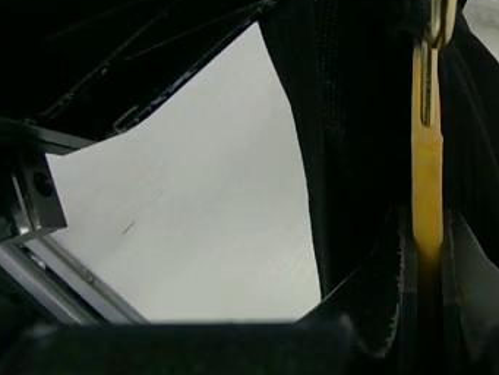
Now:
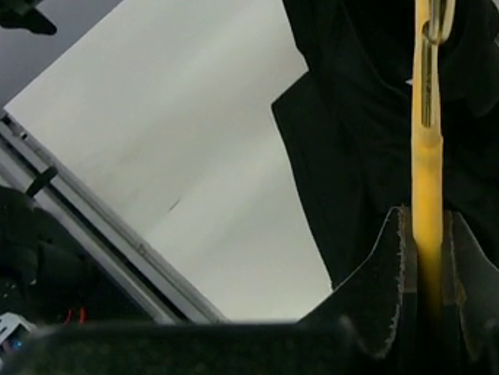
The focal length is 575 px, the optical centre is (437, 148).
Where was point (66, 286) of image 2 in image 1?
out of view
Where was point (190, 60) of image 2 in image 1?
hidden
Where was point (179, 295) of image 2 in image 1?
hidden
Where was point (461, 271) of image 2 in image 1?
on the gripper
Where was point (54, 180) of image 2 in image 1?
out of view
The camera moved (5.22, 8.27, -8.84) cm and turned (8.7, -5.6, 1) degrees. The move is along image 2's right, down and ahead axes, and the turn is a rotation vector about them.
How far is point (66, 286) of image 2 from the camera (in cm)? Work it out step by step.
Same point in image 1: out of view, so can't triangulate
Depth ≈ 49.1 cm
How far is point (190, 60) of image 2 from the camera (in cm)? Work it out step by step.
Same point in image 1: hidden, so can't triangulate
Depth ≈ 64.3 cm
